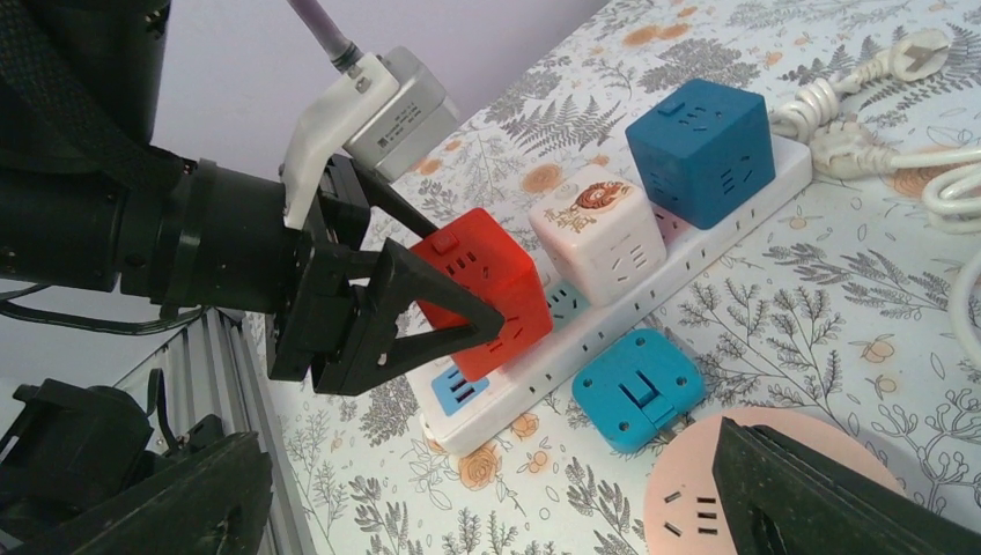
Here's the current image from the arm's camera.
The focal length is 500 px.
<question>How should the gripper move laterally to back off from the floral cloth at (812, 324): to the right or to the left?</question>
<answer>left</answer>
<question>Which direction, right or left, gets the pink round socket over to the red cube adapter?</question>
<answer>left</answer>
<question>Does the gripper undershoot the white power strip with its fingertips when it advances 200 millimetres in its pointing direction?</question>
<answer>No.</answer>
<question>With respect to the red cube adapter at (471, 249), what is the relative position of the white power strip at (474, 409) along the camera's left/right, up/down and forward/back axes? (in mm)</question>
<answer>right: 0, down: 95 and forward: 47</answer>
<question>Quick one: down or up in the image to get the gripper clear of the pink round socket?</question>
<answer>up</answer>
